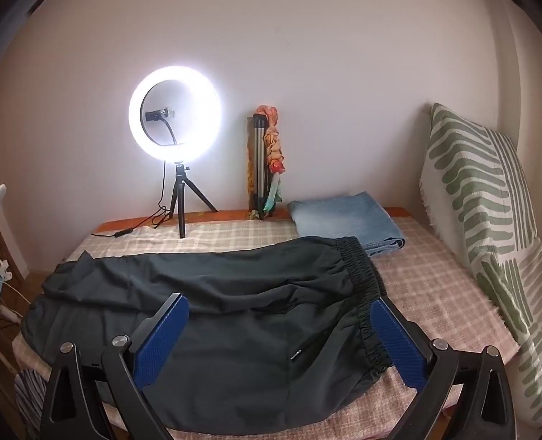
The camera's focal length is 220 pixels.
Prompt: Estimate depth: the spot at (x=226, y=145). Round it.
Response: 60 cm

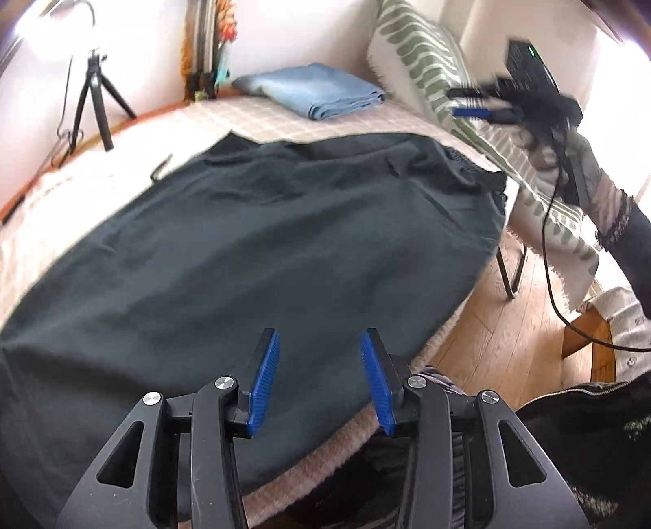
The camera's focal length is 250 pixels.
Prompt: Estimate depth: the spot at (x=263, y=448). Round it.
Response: 11 cm

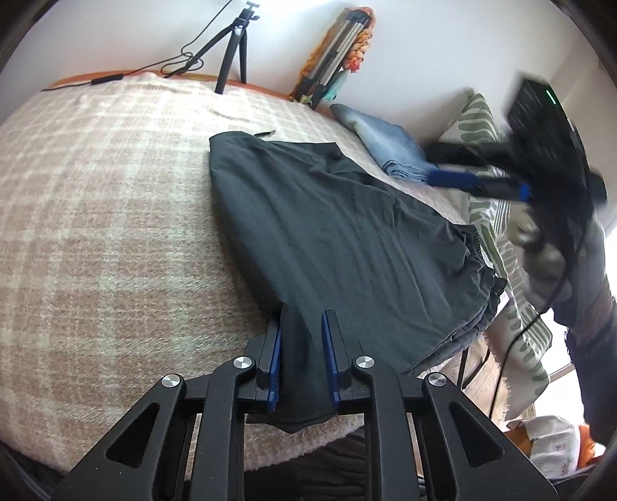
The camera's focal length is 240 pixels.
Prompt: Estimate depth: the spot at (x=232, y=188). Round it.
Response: 19 cm

